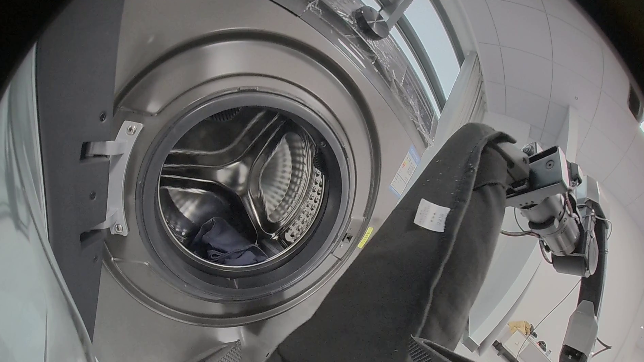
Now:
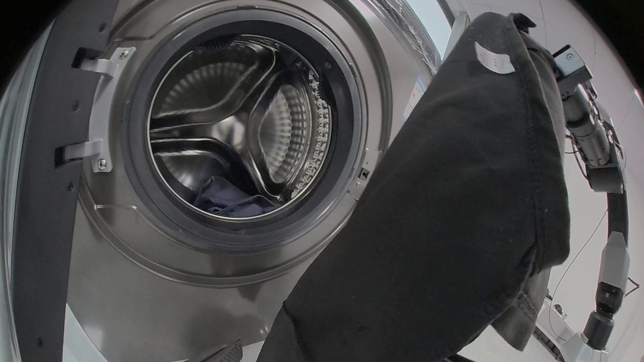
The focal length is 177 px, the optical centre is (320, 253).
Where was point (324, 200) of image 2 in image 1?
[309, 260]
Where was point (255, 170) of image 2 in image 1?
[253, 211]
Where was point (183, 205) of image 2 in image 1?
[186, 257]
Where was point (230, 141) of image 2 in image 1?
[234, 180]
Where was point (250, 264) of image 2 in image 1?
[241, 309]
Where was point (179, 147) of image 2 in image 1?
[185, 184]
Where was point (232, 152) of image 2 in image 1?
[233, 194]
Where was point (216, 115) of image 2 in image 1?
[222, 159]
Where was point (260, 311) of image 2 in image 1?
[245, 344]
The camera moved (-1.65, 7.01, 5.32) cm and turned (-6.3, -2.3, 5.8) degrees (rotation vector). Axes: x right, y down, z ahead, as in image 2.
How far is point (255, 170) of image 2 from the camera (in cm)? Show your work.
In image 1: (253, 211)
Lens distortion: too large to triangulate
Depth ≈ 46.1 cm
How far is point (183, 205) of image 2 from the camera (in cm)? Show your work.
In image 1: (186, 257)
Lens distortion: too large to triangulate
Depth ≈ 21.6 cm
